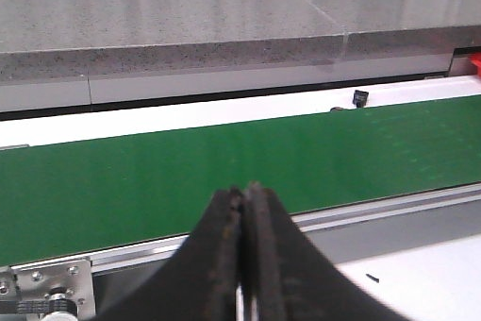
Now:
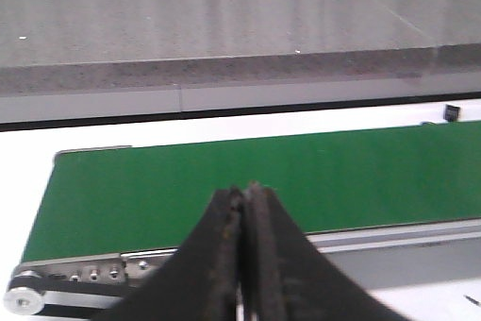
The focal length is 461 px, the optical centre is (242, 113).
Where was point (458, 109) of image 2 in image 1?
[367, 93]
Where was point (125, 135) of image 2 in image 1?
[29, 131]
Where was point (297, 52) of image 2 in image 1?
[213, 40]
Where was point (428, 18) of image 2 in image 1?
[341, 7]
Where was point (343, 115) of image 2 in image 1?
[261, 104]
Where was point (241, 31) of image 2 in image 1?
[156, 19]
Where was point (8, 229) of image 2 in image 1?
out of view
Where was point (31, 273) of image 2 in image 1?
out of view
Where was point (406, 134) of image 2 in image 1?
[316, 122]
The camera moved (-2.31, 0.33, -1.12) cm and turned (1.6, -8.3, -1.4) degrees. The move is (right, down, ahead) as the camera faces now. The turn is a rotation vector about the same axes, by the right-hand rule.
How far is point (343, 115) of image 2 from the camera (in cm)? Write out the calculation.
Match in image 1: (261, 104)
Lens distortion: small
Corrected for the turn = (261, 104) rotated by (-1.6, 8.3, 1.4) degrees = (329, 118)
Disparity in x = 329 − 343 = -14 px
Pixels from centre = 329 − 242 = 87 px
Depth = (focal length × move right − pixels from centre × move ahead) ÷ disparity = (461 × (-2.31) − 87 × (-1.12)) ÷ (-14) = (-1064.91 − (-97.44)) ÷ (-14) = -967.47 ÷ (-14) = 69.1 cm
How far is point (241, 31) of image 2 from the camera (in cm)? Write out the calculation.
Match in image 1: (156, 19)
Lens distortion: small
Corrected for the turn = (156, 19) rotated by (-1.6, 8.3, 1.4) degrees = (226, 33)
Disparity in x = 226 − 241 = -15 px
Pixels from centre = 226 − 242 = -16 px
Depth = (focal length × move right − pixels from centre × move ahead) ÷ disparity = (461 × (-2.31) − (-16) × (-1.12)) ÷ (-15) = (-1064.91 − 17.92) ÷ (-15) = -1082.83 ÷ (-15) = 72.2 cm
